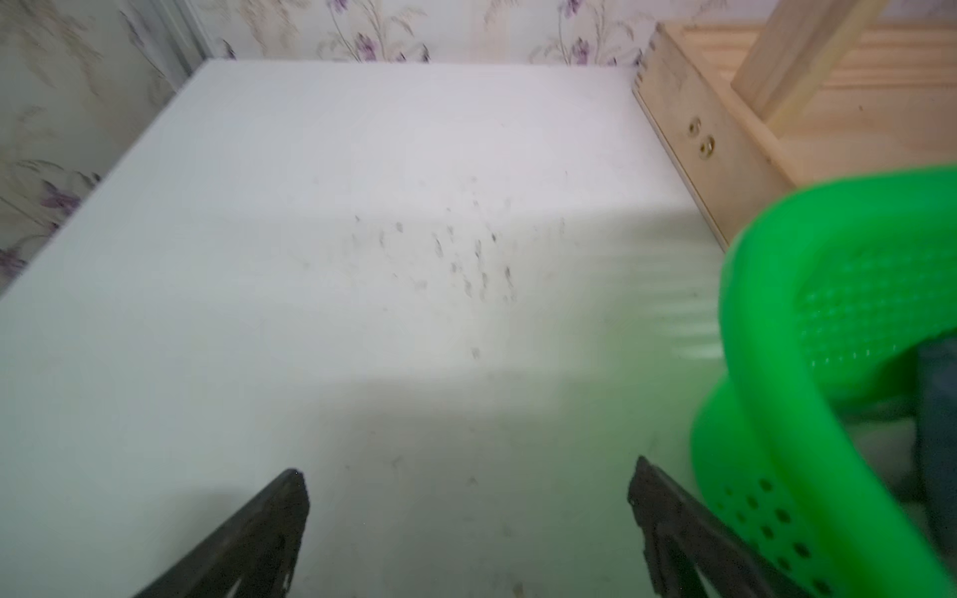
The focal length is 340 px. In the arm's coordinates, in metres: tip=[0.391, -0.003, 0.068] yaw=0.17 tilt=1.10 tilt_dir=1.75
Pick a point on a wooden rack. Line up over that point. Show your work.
Wooden rack: pixel (795, 100)
Spot straight below the gripper: (475, 507)
Offset right in the image ≈ 0.182 m
Offset up in the image ≈ 0.177 m
Image right, in the arm's axes = (cos(yaw), sin(yaw)) = (cos(0.17), sin(0.17)) = (0.986, 0.169)
Image up, in the arm's axes = (-sin(yaw), cos(yaw)) = (-0.169, 0.986)
Move = offset right * image right + offset up * image up = 0.182 * (0.986, 0.169) + 0.177 * (-0.169, 0.986) = (0.150, 0.205) m
Goal = tip + move = (0.391, -0.003) + (0.150, 0.205) = (0.541, 0.202) m
Length of the move = sqrt(0.150^2 + 0.205^2) = 0.254 m
Already lined up (within 0.02 m)? 0.254 >= 0.02, so no
